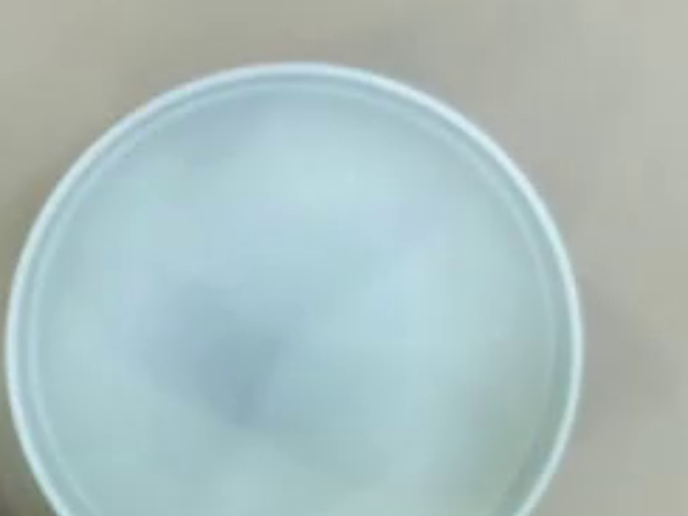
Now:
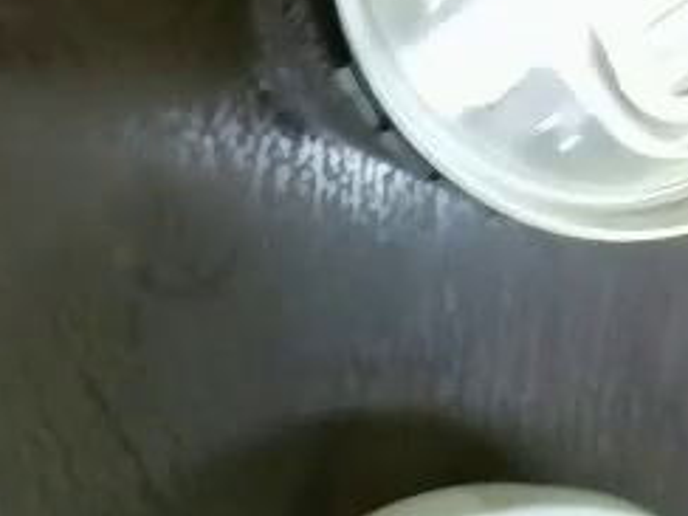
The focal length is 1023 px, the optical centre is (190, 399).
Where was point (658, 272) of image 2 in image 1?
out of view
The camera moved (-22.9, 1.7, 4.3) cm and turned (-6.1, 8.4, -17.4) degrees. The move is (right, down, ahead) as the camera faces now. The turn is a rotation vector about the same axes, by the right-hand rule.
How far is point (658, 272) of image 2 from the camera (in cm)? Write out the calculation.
In image 1: out of view, so can't triangulate
Depth ≈ 19.6 cm
